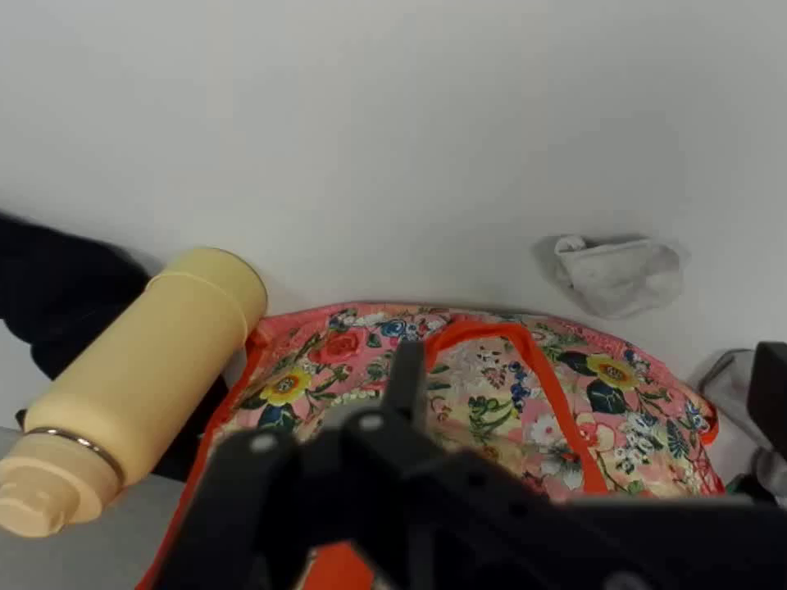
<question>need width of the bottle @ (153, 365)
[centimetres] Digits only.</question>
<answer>9.0</answer>
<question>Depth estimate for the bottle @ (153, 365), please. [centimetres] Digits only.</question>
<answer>44.3</answer>
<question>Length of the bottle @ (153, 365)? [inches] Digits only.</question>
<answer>10.3</answer>
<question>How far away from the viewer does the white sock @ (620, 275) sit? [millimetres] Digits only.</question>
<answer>470</answer>
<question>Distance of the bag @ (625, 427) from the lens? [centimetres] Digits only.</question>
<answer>42.8</answer>
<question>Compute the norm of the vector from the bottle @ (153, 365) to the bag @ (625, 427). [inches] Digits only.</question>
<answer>13.6</answer>
